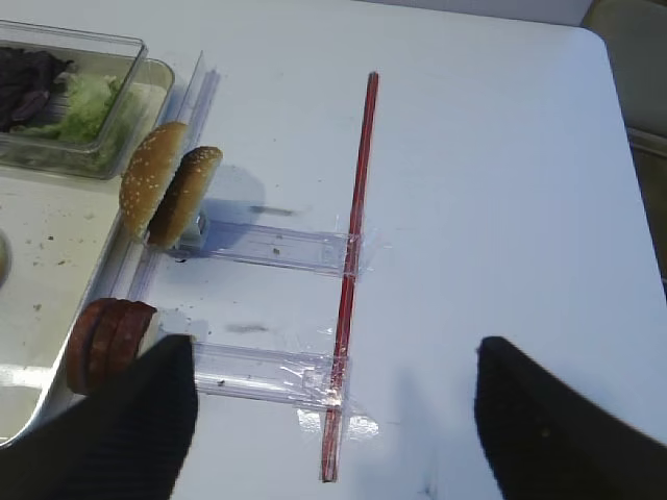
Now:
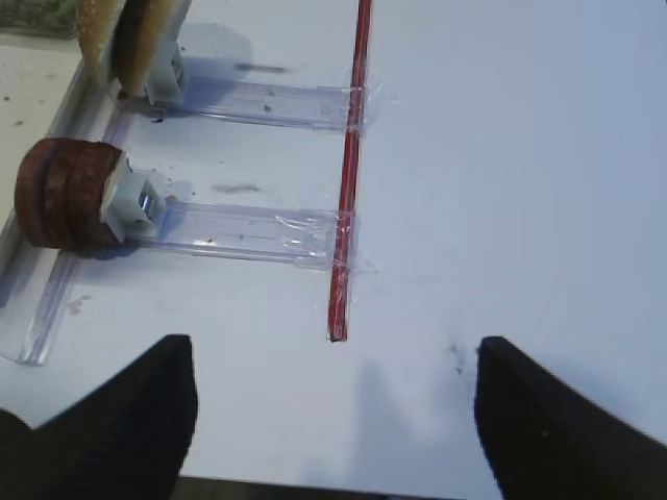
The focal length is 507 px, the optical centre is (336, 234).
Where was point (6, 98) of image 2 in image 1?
[50, 238]
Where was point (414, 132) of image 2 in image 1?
[402, 277]
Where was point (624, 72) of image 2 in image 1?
[588, 223]
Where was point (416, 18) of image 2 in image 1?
[408, 165]
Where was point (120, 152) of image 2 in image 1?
[152, 311]
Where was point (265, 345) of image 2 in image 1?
[266, 484]
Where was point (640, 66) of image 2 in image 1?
[602, 217]
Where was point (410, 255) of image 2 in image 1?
[394, 399]
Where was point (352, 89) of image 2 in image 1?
[350, 236]
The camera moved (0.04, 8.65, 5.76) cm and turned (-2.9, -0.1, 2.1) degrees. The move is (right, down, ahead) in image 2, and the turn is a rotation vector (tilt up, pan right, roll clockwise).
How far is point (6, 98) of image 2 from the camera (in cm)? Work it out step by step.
Match in image 1: (50, 238)
Lens distortion: small
Without the rotation = (50, 238) rotated by (2.9, 0.1, -2.1) degrees = (51, 223)
Shift in y = 223 − 98 = 125 px
Pixels from centre = 223 − 234 = -11 px
Depth = (focal length × move down − pixels from centre × move ahead) ÷ shift = (507 × 8.65 − (-11) × 5.76) ÷ 125 = (4385.55 − (-63.36)) ÷ 125 = 4448.91 ÷ 125 = 35.6 cm
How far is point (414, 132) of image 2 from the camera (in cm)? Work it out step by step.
Match in image 1: (402, 277)
Lens distortion: small
Without the rotation = (402, 277) rotated by (2.9, 0.1, -2.1) degrees = (404, 249)
Shift in y = 249 − 132 = 117 px
Pixels from centre = 249 − 234 = 15 px
Depth = (focal length × move down − pixels from centre × move ahead) ÷ shift = (507 × 8.65 − 15 × 5.76) ÷ 117 = (4385.55 − 86.4) ÷ 117 = 4299.15 ÷ 117 = 36.7 cm
